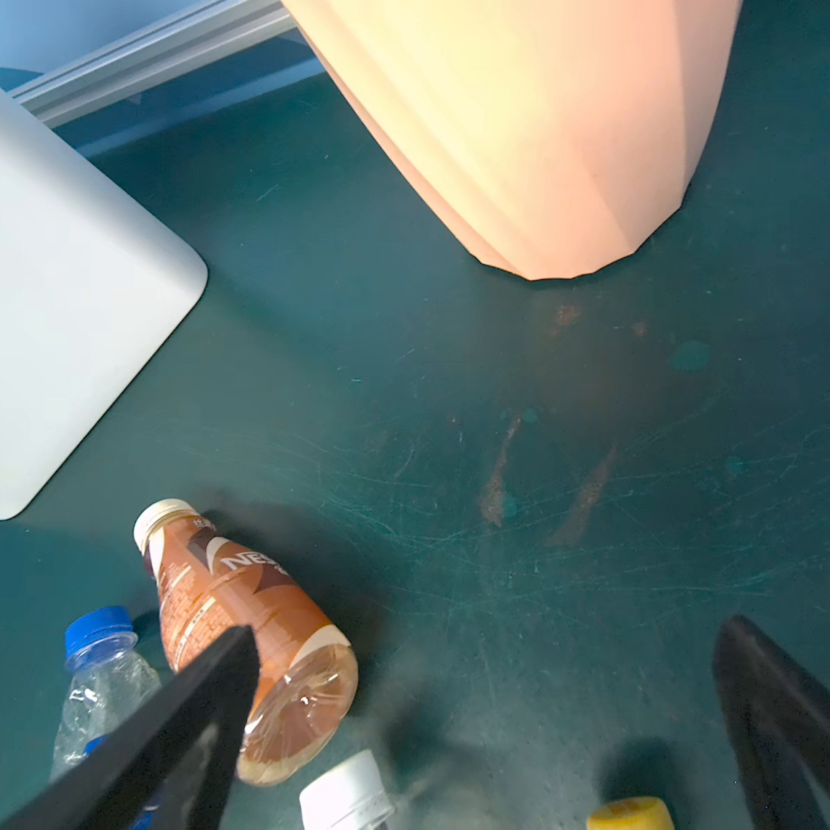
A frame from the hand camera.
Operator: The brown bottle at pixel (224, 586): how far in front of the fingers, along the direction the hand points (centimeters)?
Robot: 8.9
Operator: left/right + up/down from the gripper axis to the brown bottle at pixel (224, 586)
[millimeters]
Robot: left: 108, down: 81
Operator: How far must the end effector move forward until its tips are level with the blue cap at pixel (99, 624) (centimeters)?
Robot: 11.9
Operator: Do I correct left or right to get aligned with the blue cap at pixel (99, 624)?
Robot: left
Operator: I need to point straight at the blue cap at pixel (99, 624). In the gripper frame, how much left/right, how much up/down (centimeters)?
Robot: left: 20.6, down: 14.3
